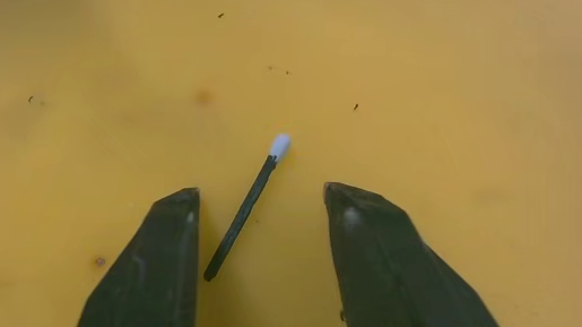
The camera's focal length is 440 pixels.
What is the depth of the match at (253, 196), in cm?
11.3
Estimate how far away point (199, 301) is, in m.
0.097
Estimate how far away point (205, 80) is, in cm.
12.2
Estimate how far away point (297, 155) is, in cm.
11.3
